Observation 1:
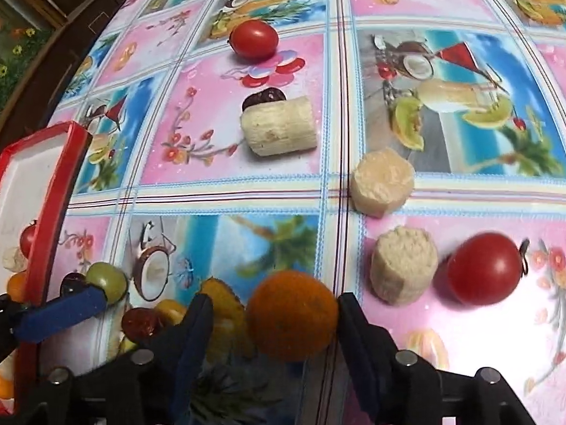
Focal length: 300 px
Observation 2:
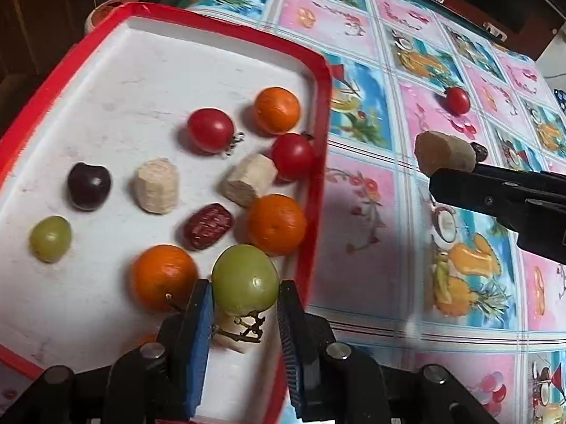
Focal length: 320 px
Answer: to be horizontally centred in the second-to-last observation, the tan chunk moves left.
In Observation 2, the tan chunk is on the left.
